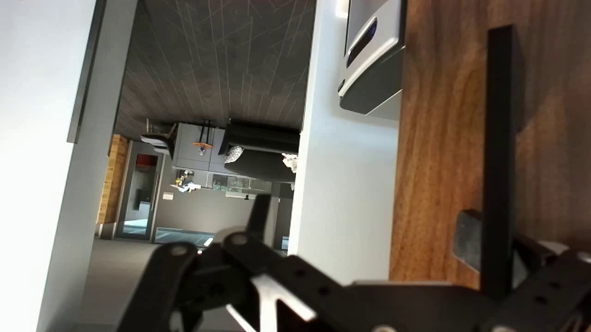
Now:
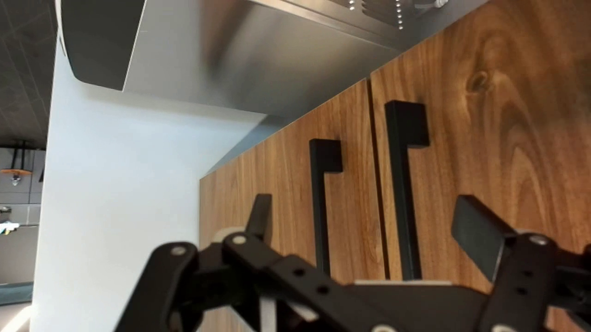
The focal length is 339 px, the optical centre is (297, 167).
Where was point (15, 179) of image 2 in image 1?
[201, 150]
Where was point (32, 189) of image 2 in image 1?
[212, 159]
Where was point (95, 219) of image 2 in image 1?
[331, 206]
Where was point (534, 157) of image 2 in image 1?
out of view
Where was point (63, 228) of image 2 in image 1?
[311, 210]
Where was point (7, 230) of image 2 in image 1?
[190, 189]
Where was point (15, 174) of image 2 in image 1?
[202, 146]
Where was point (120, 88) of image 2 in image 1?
[365, 113]
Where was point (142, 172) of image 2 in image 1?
[363, 174]
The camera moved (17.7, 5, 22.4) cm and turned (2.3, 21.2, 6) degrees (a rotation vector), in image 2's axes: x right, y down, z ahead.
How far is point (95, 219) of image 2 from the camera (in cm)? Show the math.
In image 1: (331, 206)
Lens distortion: small
With the camera's turn undone = (331, 206) rotated by (-2.3, -21.2, -6) degrees = (208, 224)
Parallax in x = 208 - 95 = 113 px
Pixels from centre = 208 - 297 = -89 px
Depth = (focal length * move right - pixels from centre * move ahead) / parallax = (339 * 17.7 - (-89) * 22.4) / 113 = (6000.3 - (-1993.6)) / 113 = 7993.9 / 113 = 70.7 cm
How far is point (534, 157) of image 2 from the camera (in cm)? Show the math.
In image 1: out of view, so can't triangulate
Depth by eye: about 19.3 cm
